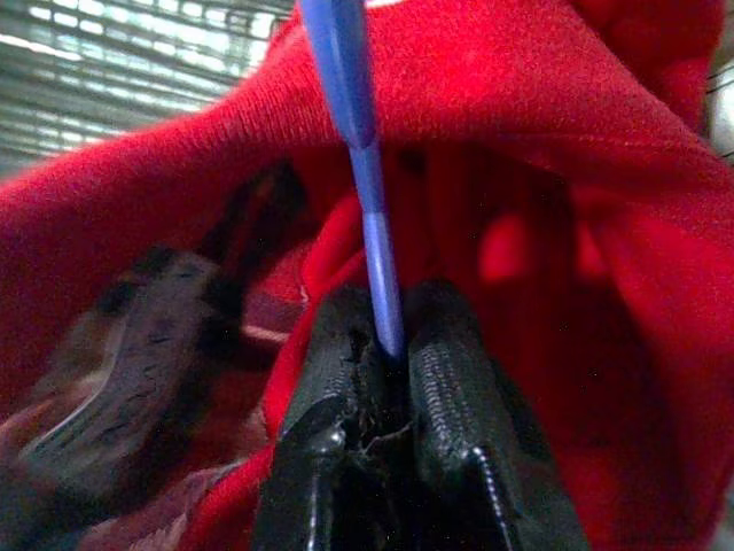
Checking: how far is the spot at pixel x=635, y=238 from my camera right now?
111 millimetres
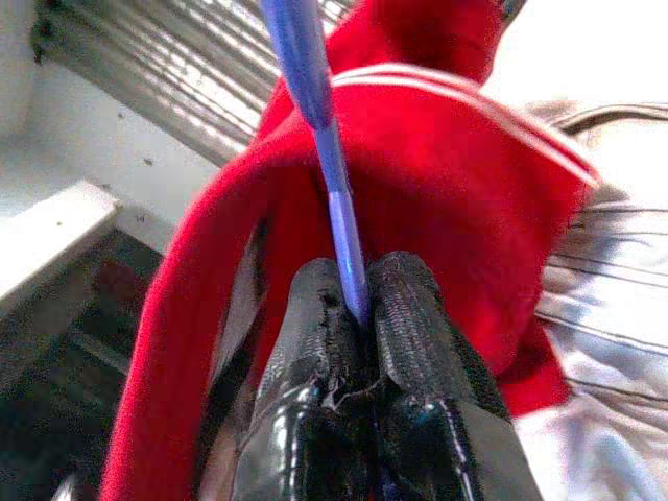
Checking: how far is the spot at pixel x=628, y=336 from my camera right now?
186 millimetres
